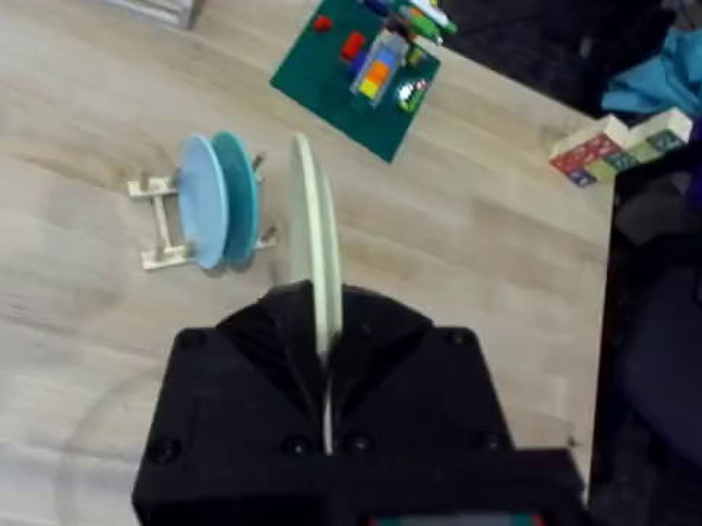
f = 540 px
Which is closest to the camera between point 698,224 and point 230,208?
point 230,208
Which is closest to the camera between point 410,300 and point 650,386?
point 410,300
Which is closest to the camera between point 60,285 and point 620,352?
point 60,285
What is the depth value of point 693,322 in centimetres? Roughly is fine. Digits only.
121
What is the Euclidean distance between point 650,386 and point 693,322 in centimetres? Roughly is fine. Digits only.
20
Length of the straight line joining point 230,208 and point 620,352 in centimetres? Roughly is fine. Digits only.
102
